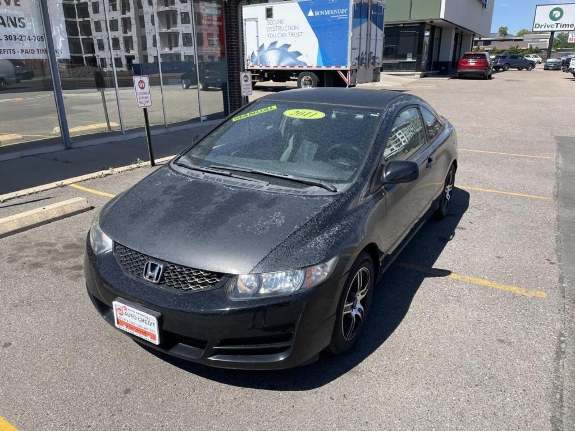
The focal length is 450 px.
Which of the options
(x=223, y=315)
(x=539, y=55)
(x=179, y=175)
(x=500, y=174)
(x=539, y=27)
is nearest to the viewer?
(x=223, y=315)

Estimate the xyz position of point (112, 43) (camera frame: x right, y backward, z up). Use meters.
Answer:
(-3.63, -9.34, 3.57)

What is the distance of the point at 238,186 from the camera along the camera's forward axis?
320cm

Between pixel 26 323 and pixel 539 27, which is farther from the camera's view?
pixel 539 27

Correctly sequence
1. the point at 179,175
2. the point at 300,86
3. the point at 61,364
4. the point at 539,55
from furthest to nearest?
the point at 539,55 > the point at 300,86 > the point at 179,175 > the point at 61,364

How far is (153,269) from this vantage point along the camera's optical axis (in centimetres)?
255

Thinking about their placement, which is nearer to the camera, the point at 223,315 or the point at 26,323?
the point at 223,315

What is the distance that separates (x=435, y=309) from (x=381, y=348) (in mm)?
728

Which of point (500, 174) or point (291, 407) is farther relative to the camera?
point (500, 174)

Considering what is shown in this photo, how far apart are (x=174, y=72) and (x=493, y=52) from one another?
80450 mm

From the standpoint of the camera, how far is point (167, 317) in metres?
2.44

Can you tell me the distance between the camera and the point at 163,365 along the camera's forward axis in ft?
9.30

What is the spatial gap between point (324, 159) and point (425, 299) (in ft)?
4.67

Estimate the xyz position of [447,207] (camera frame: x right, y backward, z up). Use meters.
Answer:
(2.00, -5.61, 0.10)

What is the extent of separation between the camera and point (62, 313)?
3389mm

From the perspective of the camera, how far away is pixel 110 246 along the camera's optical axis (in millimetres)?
2834

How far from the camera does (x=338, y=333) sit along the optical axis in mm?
2744

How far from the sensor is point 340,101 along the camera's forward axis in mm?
3902

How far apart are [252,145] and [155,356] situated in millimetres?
1801

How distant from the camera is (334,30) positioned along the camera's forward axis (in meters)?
17.7

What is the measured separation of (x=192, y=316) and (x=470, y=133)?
10.6 meters

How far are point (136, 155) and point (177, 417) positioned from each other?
21.6ft

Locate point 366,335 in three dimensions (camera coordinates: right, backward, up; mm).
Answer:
(564, -3197, -851)
